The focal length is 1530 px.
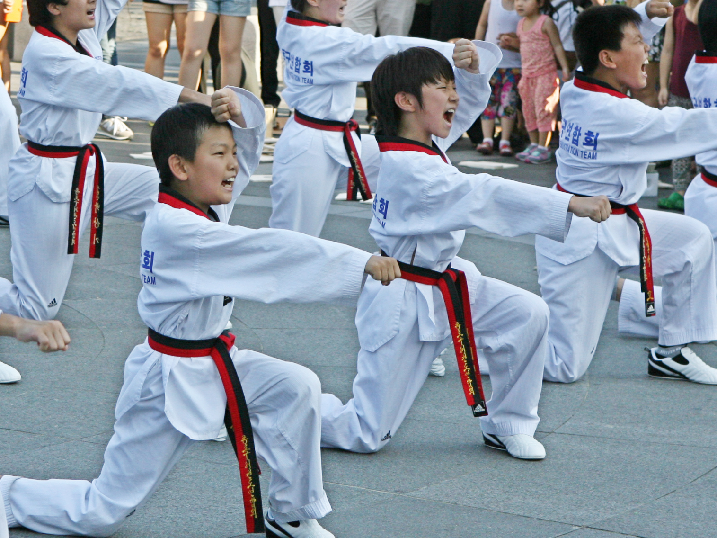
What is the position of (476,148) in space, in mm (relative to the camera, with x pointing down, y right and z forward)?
(-846, 826, 10808)

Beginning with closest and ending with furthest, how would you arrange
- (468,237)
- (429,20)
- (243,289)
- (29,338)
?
(29,338) → (243,289) → (468,237) → (429,20)

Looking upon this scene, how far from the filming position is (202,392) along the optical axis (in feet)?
13.6

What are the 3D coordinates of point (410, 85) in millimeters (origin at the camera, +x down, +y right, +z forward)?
(-590, 166, 4946)

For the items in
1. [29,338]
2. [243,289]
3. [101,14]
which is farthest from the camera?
[101,14]

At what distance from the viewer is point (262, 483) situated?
4.92m

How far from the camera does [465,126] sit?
5795 mm

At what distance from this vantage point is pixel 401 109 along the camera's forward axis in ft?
16.3

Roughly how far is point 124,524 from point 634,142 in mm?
2488

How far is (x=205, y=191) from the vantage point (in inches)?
166

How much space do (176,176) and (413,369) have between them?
4.06ft

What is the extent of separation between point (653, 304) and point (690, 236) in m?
0.42

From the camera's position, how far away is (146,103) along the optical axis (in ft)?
18.5

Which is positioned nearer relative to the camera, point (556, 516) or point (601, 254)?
point (556, 516)

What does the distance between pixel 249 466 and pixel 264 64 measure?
8.13m

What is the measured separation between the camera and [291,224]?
671 centimetres

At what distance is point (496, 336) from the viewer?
518cm

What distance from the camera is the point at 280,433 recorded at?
4266 mm

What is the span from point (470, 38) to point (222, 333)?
7.47 meters

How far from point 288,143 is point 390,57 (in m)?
1.74

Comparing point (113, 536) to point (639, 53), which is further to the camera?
point (639, 53)

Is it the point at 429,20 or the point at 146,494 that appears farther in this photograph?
the point at 429,20

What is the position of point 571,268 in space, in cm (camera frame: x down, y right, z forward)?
(0, 81, 593)
